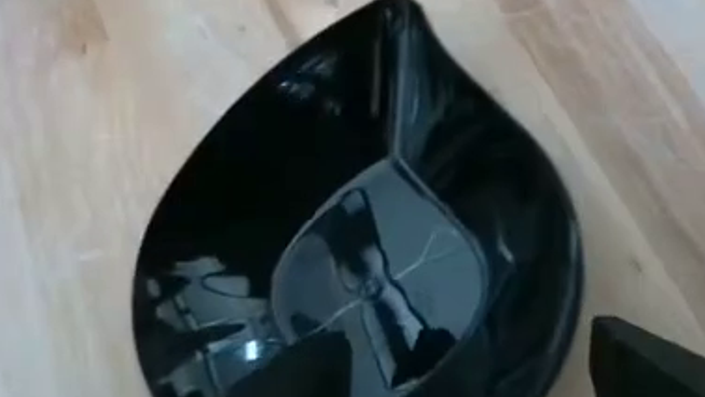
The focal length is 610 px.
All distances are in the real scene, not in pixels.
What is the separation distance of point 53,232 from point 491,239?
12.3cm

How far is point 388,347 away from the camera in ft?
0.38

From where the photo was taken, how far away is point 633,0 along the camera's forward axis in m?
0.12

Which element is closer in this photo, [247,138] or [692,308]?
[692,308]

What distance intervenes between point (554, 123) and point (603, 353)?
48 mm

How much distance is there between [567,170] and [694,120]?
0.03 metres

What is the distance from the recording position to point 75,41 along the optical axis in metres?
0.18

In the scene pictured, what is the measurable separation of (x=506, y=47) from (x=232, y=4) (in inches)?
2.92

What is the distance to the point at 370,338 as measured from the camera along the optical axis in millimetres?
118

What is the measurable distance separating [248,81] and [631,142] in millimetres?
91

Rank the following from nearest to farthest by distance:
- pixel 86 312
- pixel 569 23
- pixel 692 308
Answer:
pixel 692 308 → pixel 569 23 → pixel 86 312

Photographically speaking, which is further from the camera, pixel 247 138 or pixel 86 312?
pixel 86 312

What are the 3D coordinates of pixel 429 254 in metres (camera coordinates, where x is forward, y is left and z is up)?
(0.118, -0.015, -0.011)

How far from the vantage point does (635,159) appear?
11.3 centimetres

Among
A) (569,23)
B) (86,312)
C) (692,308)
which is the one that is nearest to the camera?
(692,308)

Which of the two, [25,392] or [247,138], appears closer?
[247,138]

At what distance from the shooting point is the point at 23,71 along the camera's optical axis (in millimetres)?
190

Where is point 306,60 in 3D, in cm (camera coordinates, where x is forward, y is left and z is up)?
(12.9, 0.9, 2.9)

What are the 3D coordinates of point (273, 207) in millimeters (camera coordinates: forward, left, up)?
(131, 16, -2)

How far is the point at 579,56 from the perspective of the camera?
0.398 ft

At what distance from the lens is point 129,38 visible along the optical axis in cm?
17.5

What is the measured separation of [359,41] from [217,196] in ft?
0.14

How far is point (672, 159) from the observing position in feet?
0.36
